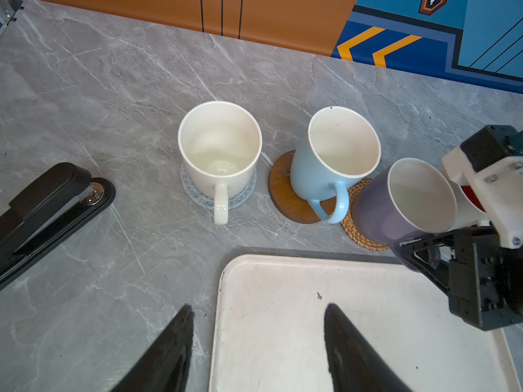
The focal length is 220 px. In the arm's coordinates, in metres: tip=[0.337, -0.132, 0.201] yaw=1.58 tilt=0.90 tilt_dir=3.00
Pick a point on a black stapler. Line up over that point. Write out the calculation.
Black stapler: at (28, 224)
Where the gripper would land: (229, 305)
Gap right in the image: about -0.202 m
Gap up in the image: about 0.071 m
Image right, in the arm's axes = (cos(yaw), sin(yaw)) = (cos(1.58), sin(1.58)) = (-0.009, 1.000)
Image up, in the arm's axes = (-sin(yaw), cos(yaw)) = (-1.000, -0.009)
Move = gap right * image right + gap up * image up = -0.202 * (-0.009, 1.000) + 0.071 * (-1.000, -0.009) = (-0.069, -0.203) m
New position = tip + move = (0.337, -0.132) + (-0.069, -0.203) = (0.268, -0.335) m
Distance to move = sqrt((-0.069)^2 + (-0.203)^2) = 0.214 m
Already lined up (within 0.02 m)? 0.214 >= 0.02, so no
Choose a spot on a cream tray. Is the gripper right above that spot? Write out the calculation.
Cream tray: at (288, 333)
Where the gripper would land: (229, 305)
Gap right in the image: about 0.072 m
Gap up in the image: about -0.030 m
Image right, in the arm's axes = (cos(yaw), sin(yaw)) = (cos(1.58), sin(1.58)) = (-0.009, 1.000)
Image up, in the arm's axes = (-sin(yaw), cos(yaw)) = (-1.000, -0.009)
Move = gap right * image right + gap up * image up = 0.072 * (-0.009, 1.000) + (-0.030) * (-1.000, -0.009) = (0.029, 0.072) m
New position = tip + move = (0.337, -0.132) + (0.029, 0.072) = (0.366, -0.060) m
Distance to move = sqrt(0.029^2 + 0.072^2) = 0.078 m
Lined up (within 0.02 m)? 0.078 >= 0.02, so no
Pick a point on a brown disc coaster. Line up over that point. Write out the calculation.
Brown disc coaster: at (282, 197)
Where the gripper would land: (229, 305)
Gap right in the image: about 0.068 m
Gap up in the image: about 0.129 m
Image right, in the arm's axes = (cos(yaw), sin(yaw)) = (cos(1.58), sin(1.58)) = (-0.009, 1.000)
Image up, in the arm's axes = (-sin(yaw), cos(yaw)) = (-1.000, -0.009)
Move = gap right * image right + gap up * image up = 0.068 * (-0.009, 1.000) + 0.129 * (-1.000, -0.009) = (-0.130, 0.067) m
New position = tip + move = (0.337, -0.132) + (-0.130, 0.067) = (0.207, -0.065) m
Distance to move = sqrt((-0.130)^2 + 0.067^2) = 0.146 m
Already lined up (within 0.02 m)? 0.146 >= 0.02, so no
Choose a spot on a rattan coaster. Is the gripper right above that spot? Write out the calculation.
Rattan coaster: at (351, 227)
Where the gripper would land: (229, 305)
Gap right in the image: about 0.173 m
Gap up in the image: about 0.093 m
Image right, in the arm's axes = (cos(yaw), sin(yaw)) = (cos(1.58), sin(1.58)) = (-0.009, 1.000)
Image up, in the arm's axes = (-sin(yaw), cos(yaw)) = (-1.000, -0.009)
Move = gap right * image right + gap up * image up = 0.173 * (-0.009, 1.000) + 0.093 * (-1.000, -0.009) = (-0.095, 0.172) m
New position = tip + move = (0.337, -0.132) + (-0.095, 0.172) = (0.242, 0.040) m
Distance to move = sqrt((-0.095)^2 + 0.172^2) = 0.196 m
Lined up (within 0.02 m)? 0.196 >= 0.02, so no
